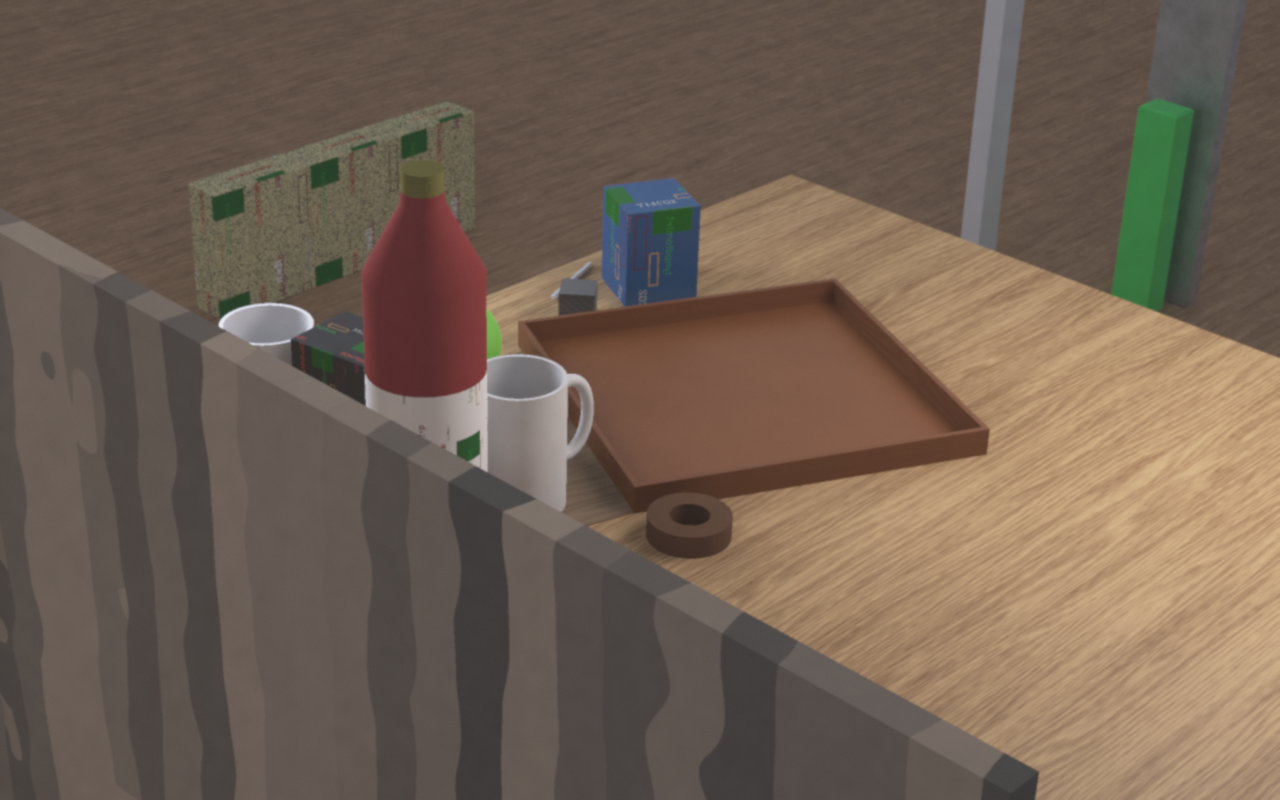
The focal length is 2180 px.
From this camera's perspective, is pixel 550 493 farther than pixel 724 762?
Yes

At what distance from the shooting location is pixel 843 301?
6.631 ft

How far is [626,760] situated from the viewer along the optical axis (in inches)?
41.13

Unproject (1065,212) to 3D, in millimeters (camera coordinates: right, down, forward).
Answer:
(841, -371, 4301)

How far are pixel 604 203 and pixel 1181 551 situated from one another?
652mm

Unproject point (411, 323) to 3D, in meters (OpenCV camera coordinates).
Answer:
(-0.158, -0.053, 1.509)

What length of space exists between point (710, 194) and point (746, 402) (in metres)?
2.496

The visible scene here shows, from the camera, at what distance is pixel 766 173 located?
14.543 ft

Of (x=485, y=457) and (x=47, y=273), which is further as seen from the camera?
(x=485, y=457)

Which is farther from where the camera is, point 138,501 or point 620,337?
point 620,337

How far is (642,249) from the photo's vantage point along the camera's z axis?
6.577ft

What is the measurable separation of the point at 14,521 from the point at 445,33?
381.8 centimetres

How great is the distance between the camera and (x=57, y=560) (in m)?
1.408

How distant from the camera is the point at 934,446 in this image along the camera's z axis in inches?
70.14

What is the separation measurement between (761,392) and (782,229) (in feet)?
1.174

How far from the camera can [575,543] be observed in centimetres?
102.5

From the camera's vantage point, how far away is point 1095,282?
13.180 feet
